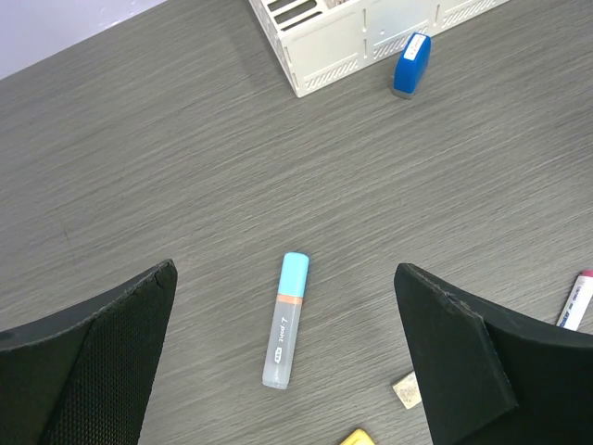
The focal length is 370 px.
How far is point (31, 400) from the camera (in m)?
0.07
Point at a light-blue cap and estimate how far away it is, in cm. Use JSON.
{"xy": [294, 274], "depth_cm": 32.8}
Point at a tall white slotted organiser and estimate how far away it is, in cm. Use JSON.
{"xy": [352, 42], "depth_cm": 36.3}
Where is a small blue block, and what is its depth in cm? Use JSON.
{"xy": [412, 63], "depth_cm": 33.8}
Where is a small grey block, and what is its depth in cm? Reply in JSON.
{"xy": [407, 390], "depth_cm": 28.8}
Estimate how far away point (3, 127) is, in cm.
48.4
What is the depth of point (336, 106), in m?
0.39
